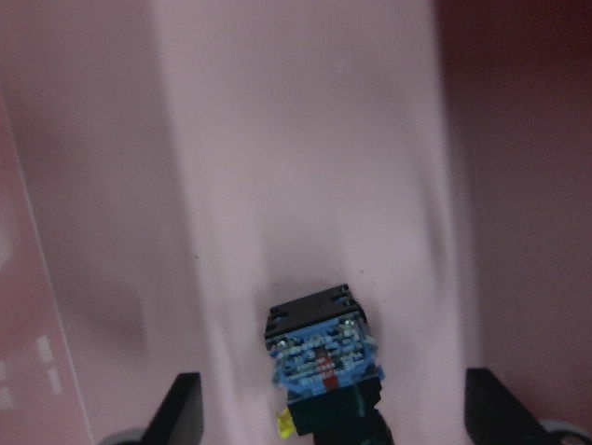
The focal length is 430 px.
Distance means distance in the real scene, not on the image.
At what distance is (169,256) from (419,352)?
0.108 meters

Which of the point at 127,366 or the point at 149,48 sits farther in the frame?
the point at 127,366

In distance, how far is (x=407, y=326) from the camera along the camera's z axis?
175mm

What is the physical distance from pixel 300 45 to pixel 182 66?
4.3 cm

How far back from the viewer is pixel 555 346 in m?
0.178

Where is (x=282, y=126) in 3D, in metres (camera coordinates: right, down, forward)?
(-0.005, -0.035, 0.159)

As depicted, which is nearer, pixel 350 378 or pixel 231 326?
pixel 350 378

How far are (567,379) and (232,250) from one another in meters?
0.150

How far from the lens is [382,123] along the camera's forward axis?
0.159m

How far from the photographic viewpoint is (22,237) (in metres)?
0.164

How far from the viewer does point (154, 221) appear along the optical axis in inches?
6.49

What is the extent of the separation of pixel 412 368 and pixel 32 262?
0.157m

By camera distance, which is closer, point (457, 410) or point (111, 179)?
point (111, 179)

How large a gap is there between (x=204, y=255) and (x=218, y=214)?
0.017m

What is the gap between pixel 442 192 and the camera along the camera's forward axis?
16.5cm

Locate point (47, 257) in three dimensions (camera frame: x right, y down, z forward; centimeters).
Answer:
(-9.6, 1.4, 16.6)

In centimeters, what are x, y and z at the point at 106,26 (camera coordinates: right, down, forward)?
(-6.6, -6.8, 15.1)

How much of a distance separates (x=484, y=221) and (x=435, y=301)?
0.037 meters

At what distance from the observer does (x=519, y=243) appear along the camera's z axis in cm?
16.9

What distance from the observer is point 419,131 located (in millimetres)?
160

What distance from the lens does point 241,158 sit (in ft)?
0.528
